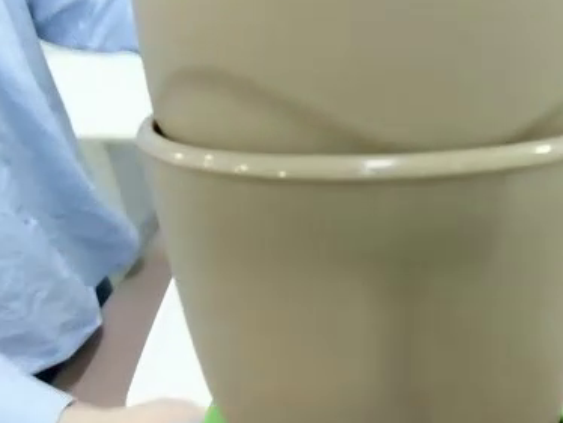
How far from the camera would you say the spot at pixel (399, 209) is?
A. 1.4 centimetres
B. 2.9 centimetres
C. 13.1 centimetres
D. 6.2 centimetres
D.
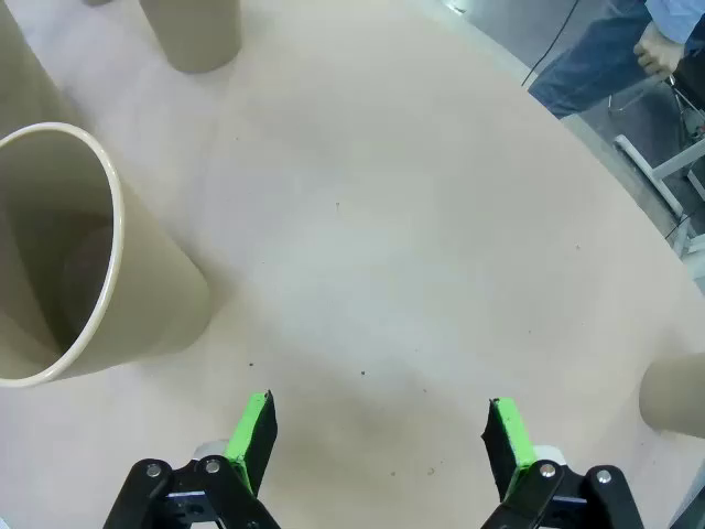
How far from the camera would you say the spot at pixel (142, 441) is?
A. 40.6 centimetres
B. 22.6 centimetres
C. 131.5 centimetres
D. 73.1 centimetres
B.
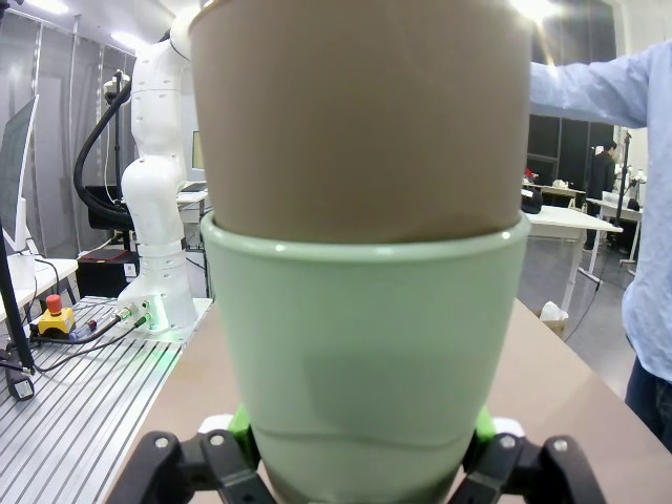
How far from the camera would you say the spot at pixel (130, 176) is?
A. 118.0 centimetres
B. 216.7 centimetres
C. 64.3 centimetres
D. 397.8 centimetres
C.
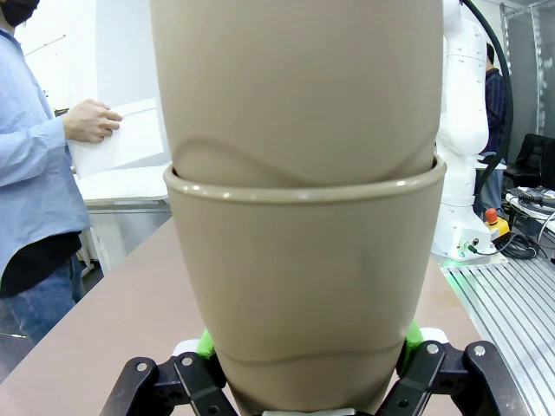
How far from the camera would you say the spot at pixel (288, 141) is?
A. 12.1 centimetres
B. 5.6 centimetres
B.
